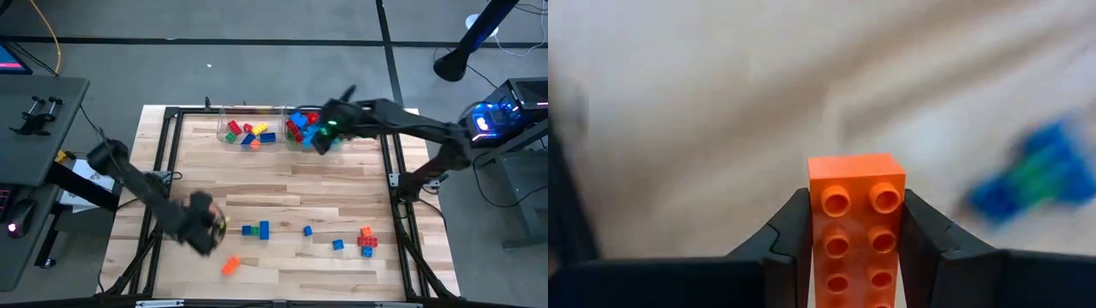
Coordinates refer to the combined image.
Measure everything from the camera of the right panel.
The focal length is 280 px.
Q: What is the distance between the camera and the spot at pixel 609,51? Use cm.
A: ~23.9 cm
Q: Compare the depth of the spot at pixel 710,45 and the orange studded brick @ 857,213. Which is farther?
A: the spot at pixel 710,45
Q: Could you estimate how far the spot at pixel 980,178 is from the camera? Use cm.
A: ~22.4 cm
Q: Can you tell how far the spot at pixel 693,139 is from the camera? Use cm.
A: ~23.1 cm
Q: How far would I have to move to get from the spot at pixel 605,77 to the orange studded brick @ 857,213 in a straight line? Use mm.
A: ~261 mm
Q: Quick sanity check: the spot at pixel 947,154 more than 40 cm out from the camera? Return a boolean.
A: false
